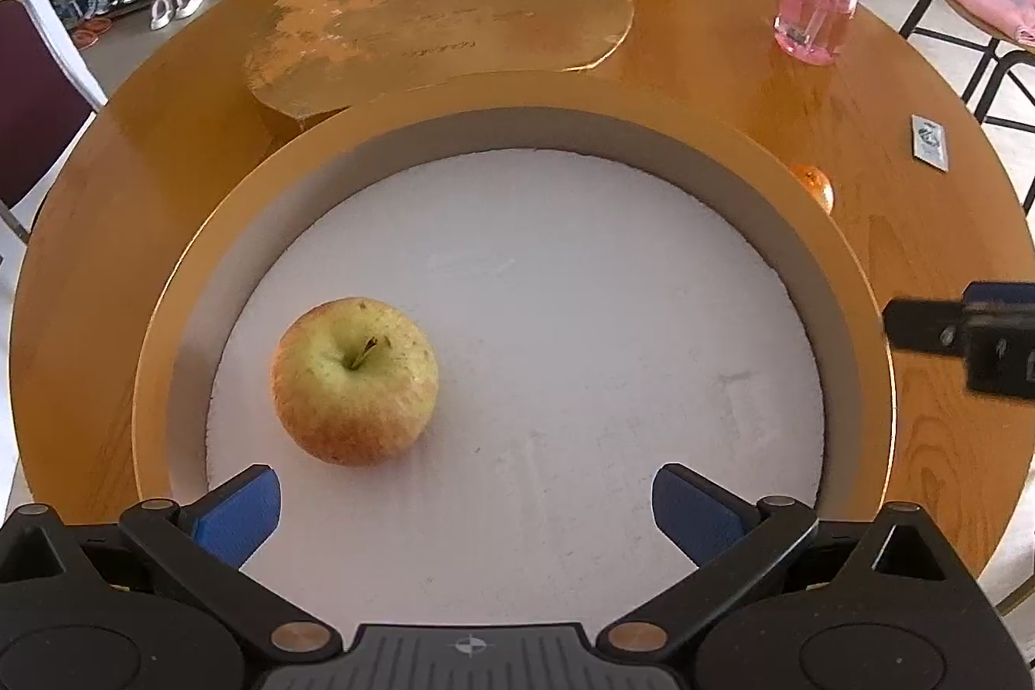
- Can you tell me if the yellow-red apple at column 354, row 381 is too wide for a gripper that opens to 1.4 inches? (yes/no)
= yes
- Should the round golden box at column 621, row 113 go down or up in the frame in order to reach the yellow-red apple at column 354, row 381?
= down
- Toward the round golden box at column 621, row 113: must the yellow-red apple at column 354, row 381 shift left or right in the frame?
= right
